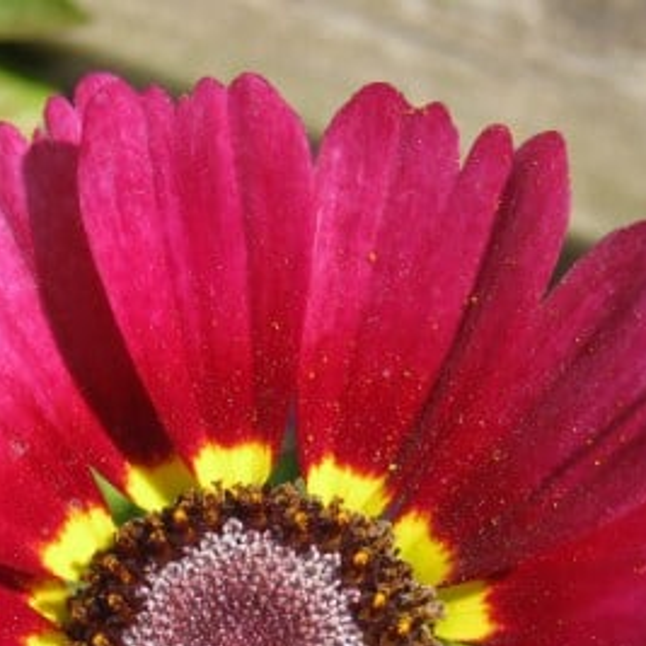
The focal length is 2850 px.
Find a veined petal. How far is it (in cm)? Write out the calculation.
Location: (202, 250)
Opposite edges: (177, 100), (231, 443)
Span in the image = √((231 − 177)² + (443 − 100)²) = 347 px
Actual span ≈ 1.8 cm
Depth = focal length × actual span ÷ span in the image = 2850 × 1.8 ÷ 347 = 14.8 cm
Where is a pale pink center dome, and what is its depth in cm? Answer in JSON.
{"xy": [243, 642], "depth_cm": 16.0}
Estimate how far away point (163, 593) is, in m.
0.159
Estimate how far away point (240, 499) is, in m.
0.162
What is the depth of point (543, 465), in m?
0.146
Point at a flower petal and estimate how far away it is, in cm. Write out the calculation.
Location: (390, 269)
Opposite edges: (347, 463), (424, 110)
Span in the image = √((424 − 347)² + (463 − 110)²) = 361 px
Actual span ≈ 1.8 cm
Depth = focal length × actual span ÷ span in the image = 2850 × 1.8 ÷ 361 = 14.2 cm
